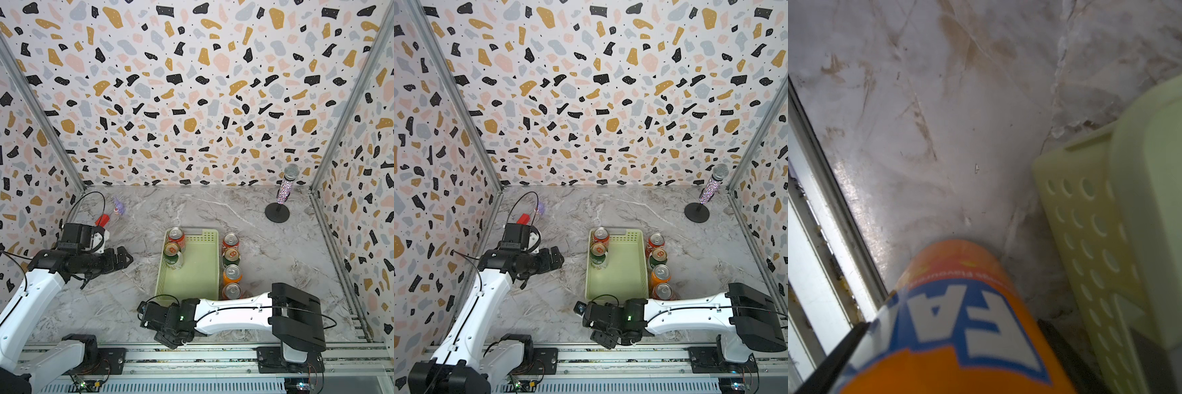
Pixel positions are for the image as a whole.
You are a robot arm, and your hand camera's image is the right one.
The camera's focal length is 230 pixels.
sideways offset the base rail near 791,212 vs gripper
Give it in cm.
Left: 9.7 centimetres.
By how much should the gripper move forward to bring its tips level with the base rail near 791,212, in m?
0.055 metres.
